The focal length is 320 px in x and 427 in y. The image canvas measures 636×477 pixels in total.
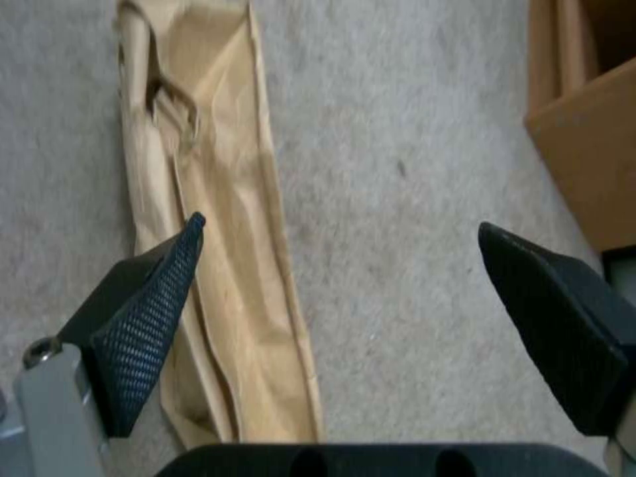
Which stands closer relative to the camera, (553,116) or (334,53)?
(334,53)

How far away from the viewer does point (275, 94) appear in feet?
0.794

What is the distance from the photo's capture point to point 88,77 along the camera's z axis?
17.6 centimetres

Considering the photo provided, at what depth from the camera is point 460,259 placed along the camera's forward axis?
0.348 m

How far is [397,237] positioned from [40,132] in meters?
0.256

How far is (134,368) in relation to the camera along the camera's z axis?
78mm

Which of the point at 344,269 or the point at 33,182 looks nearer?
the point at 33,182

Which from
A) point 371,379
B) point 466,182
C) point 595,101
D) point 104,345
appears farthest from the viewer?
point 595,101

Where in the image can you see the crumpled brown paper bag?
(218, 265)

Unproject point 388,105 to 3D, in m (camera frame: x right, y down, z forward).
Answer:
(0.071, -0.103, 0.320)

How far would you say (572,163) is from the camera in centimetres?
55.0

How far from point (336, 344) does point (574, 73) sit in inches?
22.50

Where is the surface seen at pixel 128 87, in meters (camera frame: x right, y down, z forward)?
(-0.087, -0.054, 0.147)

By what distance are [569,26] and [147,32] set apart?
72.8 cm

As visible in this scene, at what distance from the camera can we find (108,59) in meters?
0.183

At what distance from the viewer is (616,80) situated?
1.487ft

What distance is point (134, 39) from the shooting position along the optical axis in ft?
0.477

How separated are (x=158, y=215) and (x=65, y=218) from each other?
0.176 ft
